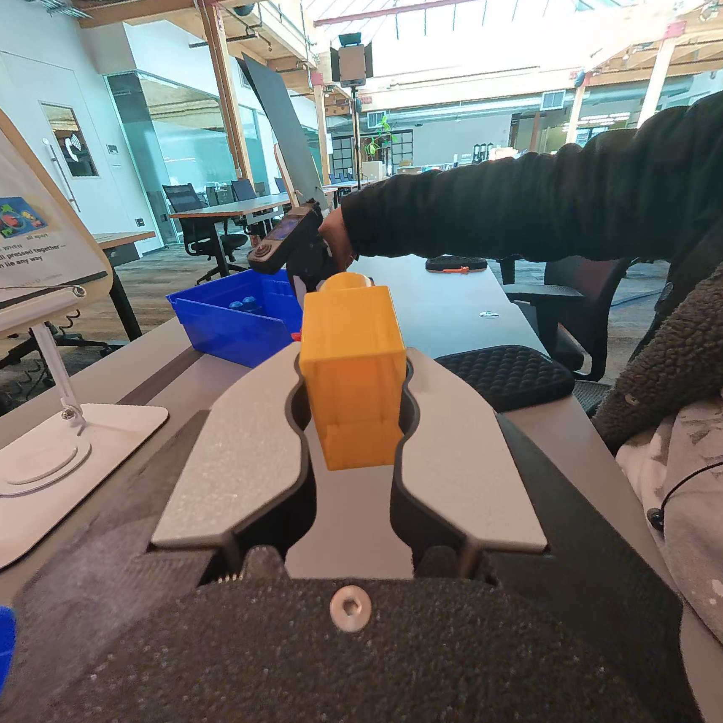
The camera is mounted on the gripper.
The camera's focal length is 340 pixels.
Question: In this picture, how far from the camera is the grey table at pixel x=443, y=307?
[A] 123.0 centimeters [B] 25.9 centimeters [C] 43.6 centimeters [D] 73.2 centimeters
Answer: D

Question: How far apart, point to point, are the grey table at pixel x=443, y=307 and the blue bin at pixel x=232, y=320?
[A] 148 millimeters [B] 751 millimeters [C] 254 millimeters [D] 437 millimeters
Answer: D

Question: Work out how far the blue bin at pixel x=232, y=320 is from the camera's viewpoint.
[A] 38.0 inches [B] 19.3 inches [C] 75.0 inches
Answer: B

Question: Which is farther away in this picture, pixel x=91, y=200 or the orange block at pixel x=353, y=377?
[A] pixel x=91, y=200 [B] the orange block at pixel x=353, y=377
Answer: A

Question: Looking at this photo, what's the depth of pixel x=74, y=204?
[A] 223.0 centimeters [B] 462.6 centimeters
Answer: B

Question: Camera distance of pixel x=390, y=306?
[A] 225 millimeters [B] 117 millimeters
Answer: B

